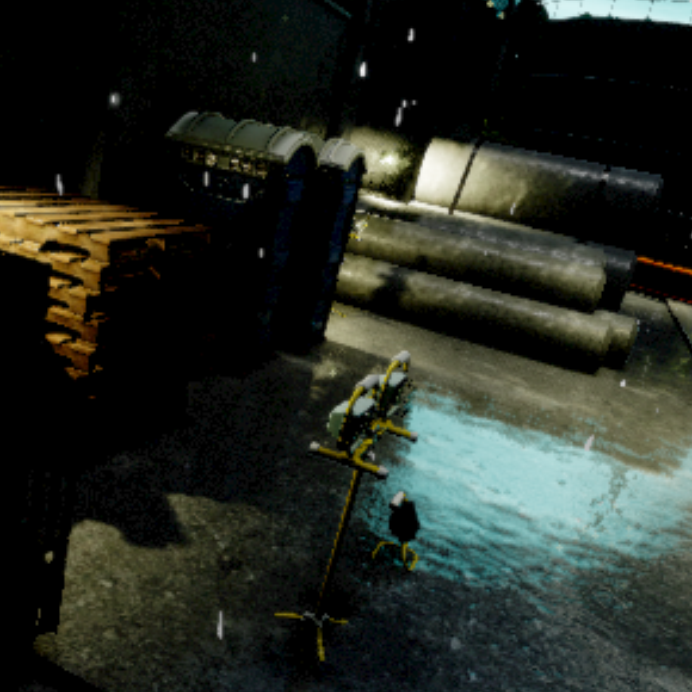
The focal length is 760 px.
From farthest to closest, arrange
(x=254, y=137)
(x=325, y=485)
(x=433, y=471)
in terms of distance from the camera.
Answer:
(x=254, y=137) > (x=433, y=471) > (x=325, y=485)

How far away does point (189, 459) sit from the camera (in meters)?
6.87

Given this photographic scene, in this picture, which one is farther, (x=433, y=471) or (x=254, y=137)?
(x=254, y=137)

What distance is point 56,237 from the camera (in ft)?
19.0

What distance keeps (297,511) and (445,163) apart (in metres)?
15.6

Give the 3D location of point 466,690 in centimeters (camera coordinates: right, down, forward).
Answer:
(72, 214, 468)

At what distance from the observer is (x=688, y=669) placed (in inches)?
222

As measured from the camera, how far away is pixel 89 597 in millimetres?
4514

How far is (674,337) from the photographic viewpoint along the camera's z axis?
852 inches

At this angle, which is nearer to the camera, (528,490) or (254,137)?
(528,490)

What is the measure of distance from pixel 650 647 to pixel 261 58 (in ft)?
32.6

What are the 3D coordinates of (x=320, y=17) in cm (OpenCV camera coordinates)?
(-56, -564, 1406)

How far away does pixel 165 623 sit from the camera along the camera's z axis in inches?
176

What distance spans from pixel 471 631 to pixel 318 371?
5.75 meters

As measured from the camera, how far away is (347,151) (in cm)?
1089

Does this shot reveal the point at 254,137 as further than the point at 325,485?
Yes

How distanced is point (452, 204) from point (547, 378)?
7752mm

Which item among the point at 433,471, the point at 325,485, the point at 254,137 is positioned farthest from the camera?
the point at 254,137

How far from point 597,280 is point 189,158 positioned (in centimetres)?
859

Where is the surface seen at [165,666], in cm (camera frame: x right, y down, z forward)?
(-104, 184, 411)

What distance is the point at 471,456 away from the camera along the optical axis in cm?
883

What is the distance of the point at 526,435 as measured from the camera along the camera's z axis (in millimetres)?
10124

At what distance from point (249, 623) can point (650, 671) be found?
285 centimetres
